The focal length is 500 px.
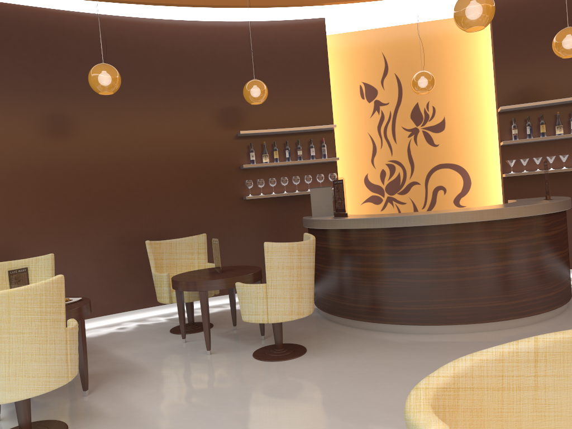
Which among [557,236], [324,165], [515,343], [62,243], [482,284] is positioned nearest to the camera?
[515,343]

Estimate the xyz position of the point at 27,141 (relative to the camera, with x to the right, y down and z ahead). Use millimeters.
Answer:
(-2951, -837, 5646)

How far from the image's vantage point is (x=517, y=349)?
109 centimetres

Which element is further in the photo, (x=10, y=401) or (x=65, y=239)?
(x=65, y=239)

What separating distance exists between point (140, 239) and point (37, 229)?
1187 millimetres

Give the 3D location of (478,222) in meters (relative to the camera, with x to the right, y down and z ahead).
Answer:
(1.70, 0.07, 4.38)

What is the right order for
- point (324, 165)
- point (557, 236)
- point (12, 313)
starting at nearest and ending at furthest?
point (12, 313), point (557, 236), point (324, 165)

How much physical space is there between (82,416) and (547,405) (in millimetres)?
3127

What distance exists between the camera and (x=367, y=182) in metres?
7.68

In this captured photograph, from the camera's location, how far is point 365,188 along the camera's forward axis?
7692mm

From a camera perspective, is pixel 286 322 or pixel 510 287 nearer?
pixel 510 287

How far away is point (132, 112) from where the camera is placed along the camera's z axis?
6267 mm

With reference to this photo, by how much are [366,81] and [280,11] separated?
1.73 m

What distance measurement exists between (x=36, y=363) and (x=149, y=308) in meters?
3.66

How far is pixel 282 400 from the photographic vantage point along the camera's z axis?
131 inches

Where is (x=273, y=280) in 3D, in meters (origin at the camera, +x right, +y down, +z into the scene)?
(-0.10, 0.53, 3.97)

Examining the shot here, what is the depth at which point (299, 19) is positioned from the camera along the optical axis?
23.3 ft

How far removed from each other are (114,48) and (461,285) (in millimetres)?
4907

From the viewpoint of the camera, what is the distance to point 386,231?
4583 millimetres

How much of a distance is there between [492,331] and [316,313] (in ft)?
6.38

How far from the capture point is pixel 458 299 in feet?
14.5

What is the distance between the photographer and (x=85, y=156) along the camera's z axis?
599 centimetres
